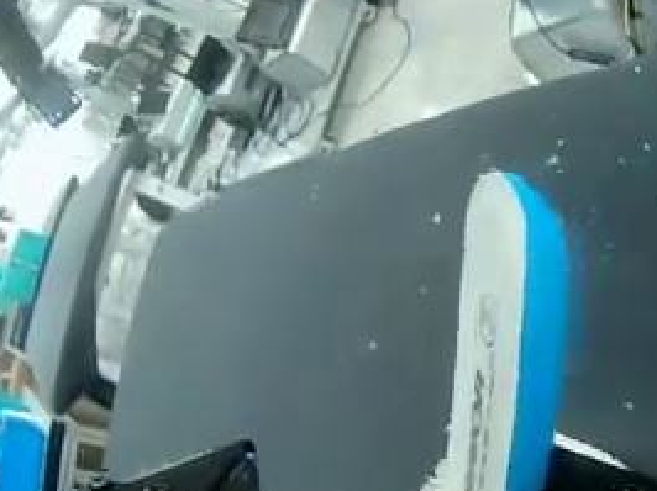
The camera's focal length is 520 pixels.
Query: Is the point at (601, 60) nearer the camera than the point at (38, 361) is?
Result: yes
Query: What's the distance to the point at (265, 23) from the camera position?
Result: 1.83 metres
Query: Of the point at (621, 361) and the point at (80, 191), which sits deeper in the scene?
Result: the point at (80, 191)
